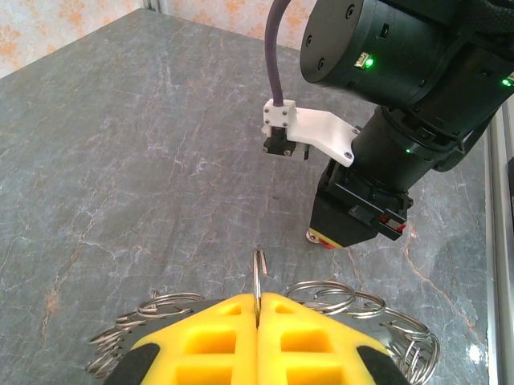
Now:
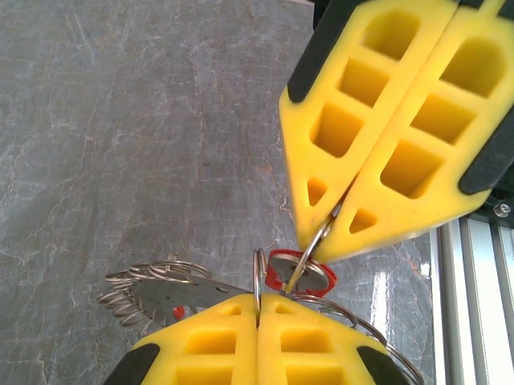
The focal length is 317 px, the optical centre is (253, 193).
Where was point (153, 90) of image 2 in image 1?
[235, 129]
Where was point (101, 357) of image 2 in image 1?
hidden
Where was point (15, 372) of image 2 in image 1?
[98, 349]
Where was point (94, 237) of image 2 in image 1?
[173, 246]
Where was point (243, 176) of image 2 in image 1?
[308, 213]
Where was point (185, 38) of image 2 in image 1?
[265, 88]
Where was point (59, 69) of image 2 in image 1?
[159, 103]
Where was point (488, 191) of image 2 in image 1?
moved
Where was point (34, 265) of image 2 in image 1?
[122, 260]
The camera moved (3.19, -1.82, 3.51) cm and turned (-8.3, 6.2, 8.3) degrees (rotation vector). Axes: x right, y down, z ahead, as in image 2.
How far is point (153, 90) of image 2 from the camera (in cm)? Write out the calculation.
Same point in image 1: (235, 129)
Lens distortion: small
Corrected for the turn = (235, 129) rotated by (8.3, -6.2, -8.3) degrees = (186, 84)
Shift in x = 186 - 153 = 33 px
Pixels from centre = 186 - 253 = -67 px
Depth = (focal length · move right - pixels from centre · move ahead) / shift = (317 · 3.19 - (-67) · 3.51) / 33 = (1011.23 - (-235.17)) / 33 = 1246.4 / 33 = 37.8 cm
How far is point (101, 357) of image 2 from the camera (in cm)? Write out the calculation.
Same point in image 1: hidden, so can't triangulate
Depth by eye ≈ 22.9 cm
